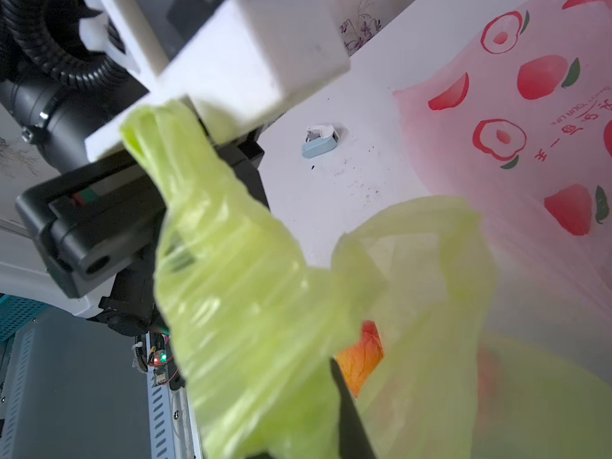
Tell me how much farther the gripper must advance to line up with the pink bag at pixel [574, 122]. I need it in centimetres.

Approx. 29.4 cm.

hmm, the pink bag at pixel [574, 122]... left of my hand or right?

Right, no doubt.

